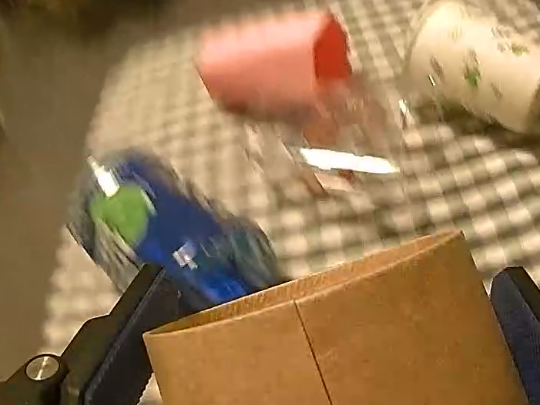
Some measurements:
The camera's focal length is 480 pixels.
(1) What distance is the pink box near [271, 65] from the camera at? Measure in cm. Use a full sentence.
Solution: The pink box near [271, 65] has a depth from the camera of 31.6 centimeters.
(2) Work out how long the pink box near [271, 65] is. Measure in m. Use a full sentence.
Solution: The real-world length of the pink box near [271, 65] comes to approximately 0.111 meters.
